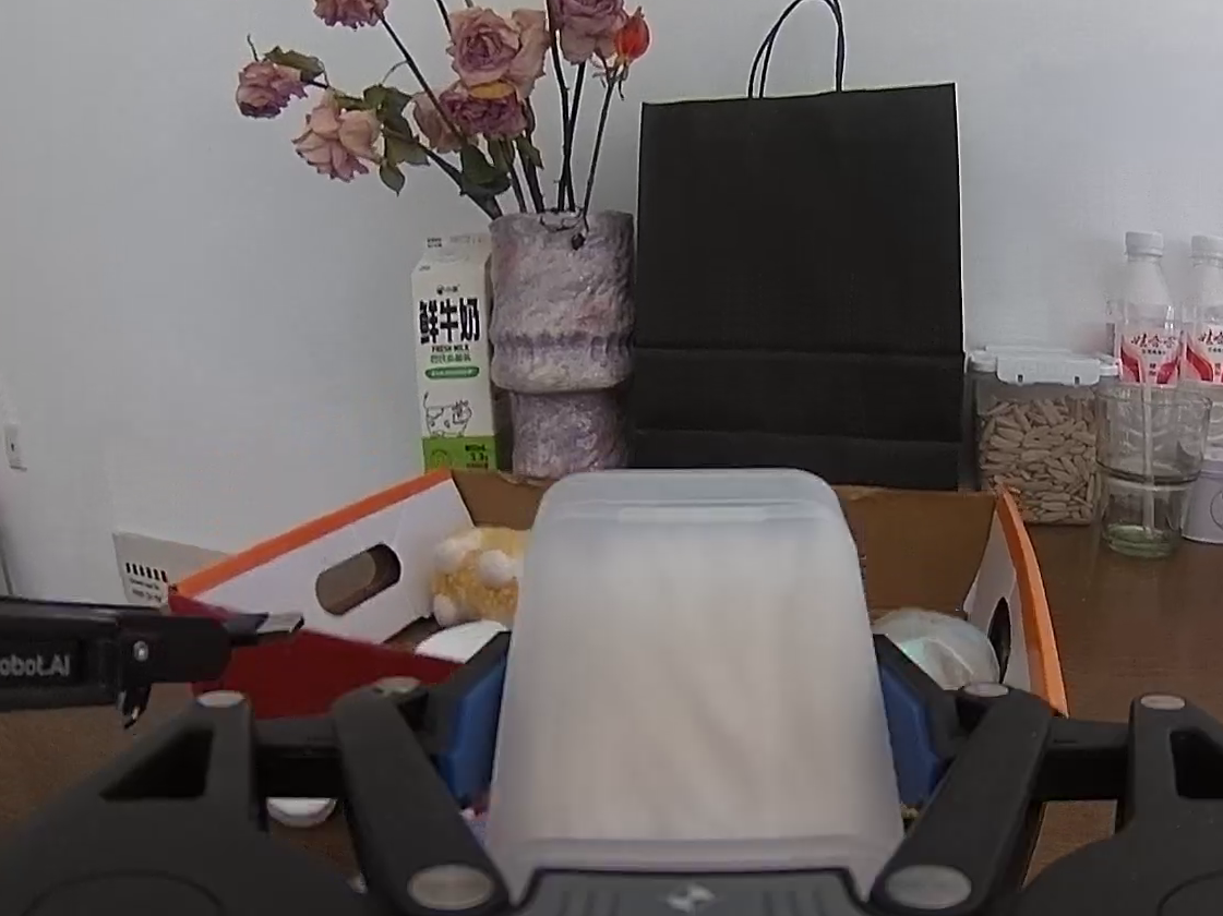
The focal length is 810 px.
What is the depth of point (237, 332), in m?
0.915
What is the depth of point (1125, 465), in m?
0.518
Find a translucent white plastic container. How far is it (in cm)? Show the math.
Position in the image: (693, 663)
Edge pixels: (504, 684), (879, 677)
Size in the image = √((879 − 504)² + (684 − 677)²) = 375 px
Actual size ≈ 4.8 cm
Distance = focal length × actual size ÷ size in the image = 810 × 4.8 ÷ 375 = 10.4 cm
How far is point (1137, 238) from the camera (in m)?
0.572
